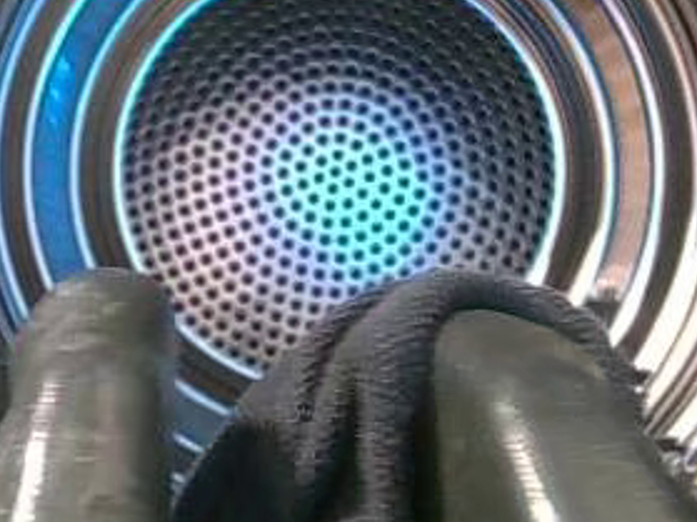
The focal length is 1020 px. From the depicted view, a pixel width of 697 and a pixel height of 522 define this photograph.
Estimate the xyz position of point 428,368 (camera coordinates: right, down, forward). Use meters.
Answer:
(0.007, 0.009, 0.089)

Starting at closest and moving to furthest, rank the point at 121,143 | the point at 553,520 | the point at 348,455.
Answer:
the point at 553,520 < the point at 348,455 < the point at 121,143

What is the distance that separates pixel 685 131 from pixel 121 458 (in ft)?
2.337

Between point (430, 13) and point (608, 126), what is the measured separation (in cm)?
15.1

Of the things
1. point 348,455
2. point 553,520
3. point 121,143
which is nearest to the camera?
point 553,520

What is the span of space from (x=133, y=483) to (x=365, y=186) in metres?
0.715

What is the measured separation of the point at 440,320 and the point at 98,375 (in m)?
0.031

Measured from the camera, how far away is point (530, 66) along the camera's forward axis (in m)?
0.759

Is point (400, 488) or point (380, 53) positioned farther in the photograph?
point (380, 53)

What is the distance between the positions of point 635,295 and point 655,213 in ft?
0.197

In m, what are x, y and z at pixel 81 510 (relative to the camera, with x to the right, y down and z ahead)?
(-0.017, 0.016, 0.063)

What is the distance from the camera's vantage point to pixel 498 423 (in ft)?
0.254

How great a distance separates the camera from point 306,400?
8.9 cm

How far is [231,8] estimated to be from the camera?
2.503 ft

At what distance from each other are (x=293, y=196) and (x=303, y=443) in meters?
0.687

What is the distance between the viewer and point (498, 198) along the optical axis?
779 mm

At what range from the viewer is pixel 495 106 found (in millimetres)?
770

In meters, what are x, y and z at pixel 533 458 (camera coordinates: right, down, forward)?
(0.013, 0.014, 0.073)

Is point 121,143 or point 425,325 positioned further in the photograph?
point 121,143

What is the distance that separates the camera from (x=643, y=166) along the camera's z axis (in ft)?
2.455

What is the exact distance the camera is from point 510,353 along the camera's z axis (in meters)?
0.085

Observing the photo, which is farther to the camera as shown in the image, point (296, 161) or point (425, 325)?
point (296, 161)

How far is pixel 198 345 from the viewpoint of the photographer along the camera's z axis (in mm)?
739
